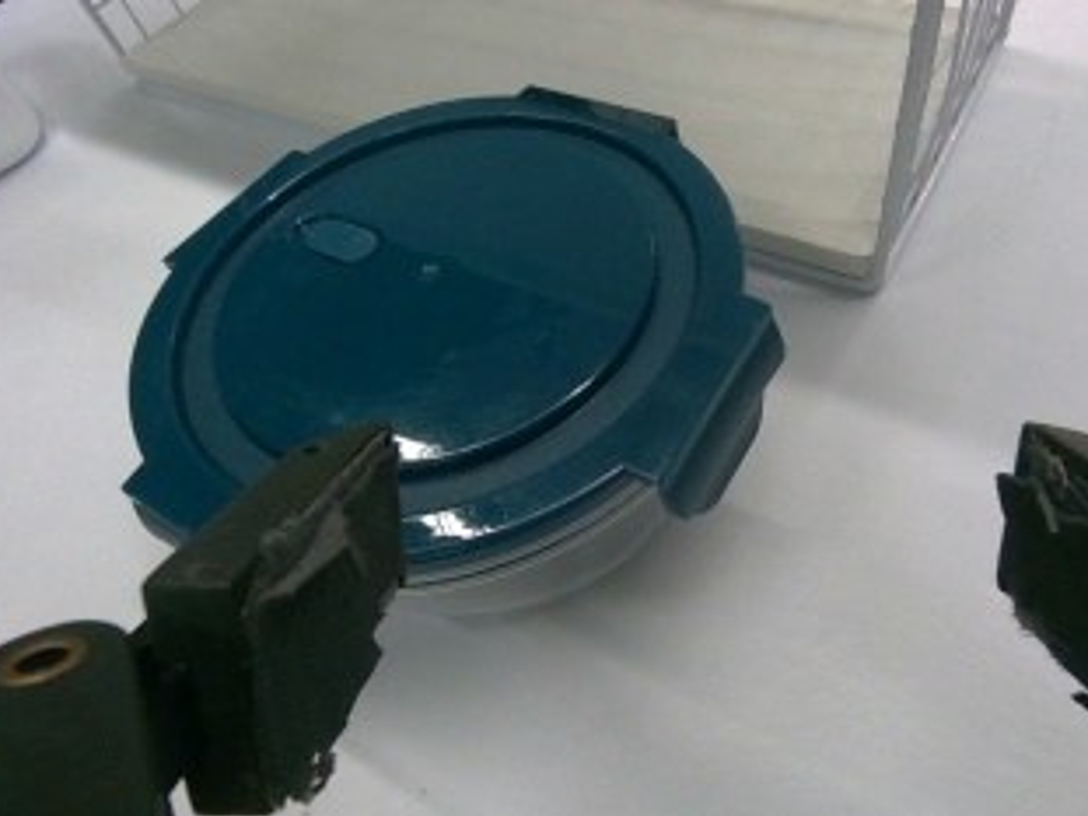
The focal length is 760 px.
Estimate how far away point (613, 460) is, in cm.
14.7
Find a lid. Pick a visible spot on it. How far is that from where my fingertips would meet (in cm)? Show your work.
Where the fingertips would meet: at (695, 464), depth ≈ 11.2 cm
Lid: at (463, 281), depth ≈ 17.8 cm
Ahead = object depth - fingertip depth = 17.8 - 11.2 = 6.6 cm
Right of the fingertips ≈ -4.9 cm
Down from the fingertips ≈ -3.9 cm
Total distance = sqrt(ahead^2 + right^2 + down^2) = sqrt(6.6^2 + (-4.9)^2 + (-3.9)^2) = 9.1 cm
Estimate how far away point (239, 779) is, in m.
0.065
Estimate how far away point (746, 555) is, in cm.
21.1
